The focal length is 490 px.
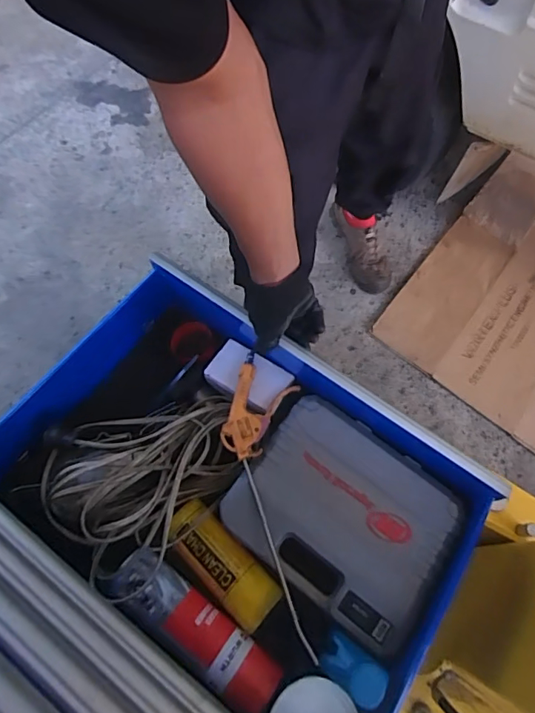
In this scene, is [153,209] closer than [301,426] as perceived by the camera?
No

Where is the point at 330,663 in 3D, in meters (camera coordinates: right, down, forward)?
(0.073, 0.328, 0.579)

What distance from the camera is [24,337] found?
1.206m

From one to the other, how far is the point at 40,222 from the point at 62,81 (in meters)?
0.590

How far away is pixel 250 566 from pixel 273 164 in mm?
489

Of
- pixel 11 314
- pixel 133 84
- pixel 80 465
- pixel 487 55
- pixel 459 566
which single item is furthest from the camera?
pixel 133 84

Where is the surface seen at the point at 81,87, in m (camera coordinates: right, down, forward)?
(-0.606, -0.890, 1.569)

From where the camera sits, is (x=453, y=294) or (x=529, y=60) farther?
(x=453, y=294)

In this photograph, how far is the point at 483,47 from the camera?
2.468ft

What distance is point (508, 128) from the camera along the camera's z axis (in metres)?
0.855

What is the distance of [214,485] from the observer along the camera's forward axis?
72.2 cm

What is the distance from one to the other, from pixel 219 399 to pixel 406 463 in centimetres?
28.6

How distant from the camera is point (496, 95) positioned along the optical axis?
2.647ft

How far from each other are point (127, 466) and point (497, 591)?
54.4 cm

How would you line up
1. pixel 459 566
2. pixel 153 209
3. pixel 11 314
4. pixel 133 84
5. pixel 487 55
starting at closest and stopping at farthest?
1. pixel 459 566
2. pixel 487 55
3. pixel 11 314
4. pixel 153 209
5. pixel 133 84

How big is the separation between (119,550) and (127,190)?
104.6cm

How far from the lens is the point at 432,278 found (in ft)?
4.112

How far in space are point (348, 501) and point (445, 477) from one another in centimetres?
13.7

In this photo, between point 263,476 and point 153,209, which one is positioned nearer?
point 263,476

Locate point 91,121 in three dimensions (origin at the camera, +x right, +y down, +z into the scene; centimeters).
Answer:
(-54.5, -74.2, 150.2)

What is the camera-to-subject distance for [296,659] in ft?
1.978

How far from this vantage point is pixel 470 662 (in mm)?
677

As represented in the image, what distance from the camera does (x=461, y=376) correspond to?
1.155m
